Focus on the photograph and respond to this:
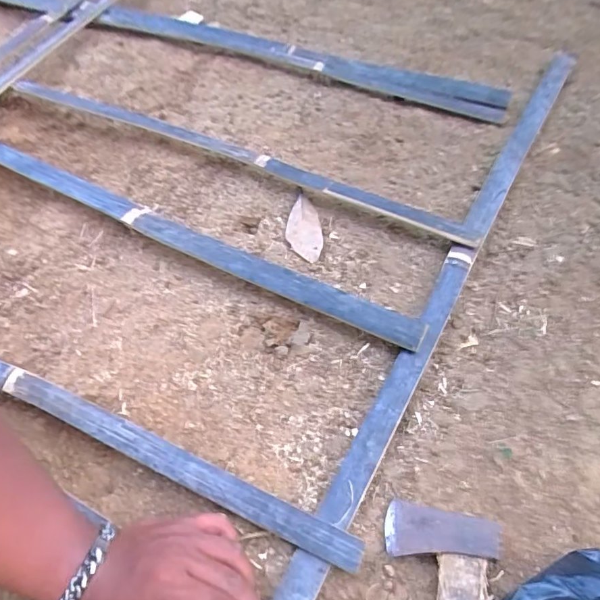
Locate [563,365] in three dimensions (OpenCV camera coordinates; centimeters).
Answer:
(27.0, 6.7, 47.0)

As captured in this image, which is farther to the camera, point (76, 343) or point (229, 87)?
point (229, 87)

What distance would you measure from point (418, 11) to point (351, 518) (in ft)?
2.878

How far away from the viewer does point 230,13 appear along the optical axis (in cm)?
94.6

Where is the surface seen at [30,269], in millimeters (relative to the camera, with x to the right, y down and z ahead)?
(-335, -37, 598)

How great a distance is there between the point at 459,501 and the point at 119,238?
502 millimetres

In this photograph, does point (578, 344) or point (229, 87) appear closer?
point (578, 344)

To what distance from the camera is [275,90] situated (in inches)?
30.41

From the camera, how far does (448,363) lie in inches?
19.00

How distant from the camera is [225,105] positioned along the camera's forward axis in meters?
0.749

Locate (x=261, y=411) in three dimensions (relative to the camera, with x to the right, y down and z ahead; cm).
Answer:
(-3.8, 11.2, 46.9)

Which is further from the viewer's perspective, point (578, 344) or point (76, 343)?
point (76, 343)

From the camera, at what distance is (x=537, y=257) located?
21.62 inches

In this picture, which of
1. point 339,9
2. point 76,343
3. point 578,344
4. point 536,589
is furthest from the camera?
point 339,9

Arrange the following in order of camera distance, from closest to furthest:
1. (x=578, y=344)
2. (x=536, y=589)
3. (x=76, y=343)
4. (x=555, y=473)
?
(x=536, y=589), (x=555, y=473), (x=578, y=344), (x=76, y=343)

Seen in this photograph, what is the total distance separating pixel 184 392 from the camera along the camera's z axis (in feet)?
1.605

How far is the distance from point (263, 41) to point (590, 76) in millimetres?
532

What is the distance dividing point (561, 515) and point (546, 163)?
0.449 m

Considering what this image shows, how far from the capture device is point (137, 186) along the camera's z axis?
66.6 cm

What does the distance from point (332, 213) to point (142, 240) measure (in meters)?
0.246

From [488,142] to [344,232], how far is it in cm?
24.9

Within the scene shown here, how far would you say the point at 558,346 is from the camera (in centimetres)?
48.2

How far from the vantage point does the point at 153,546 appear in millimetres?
342
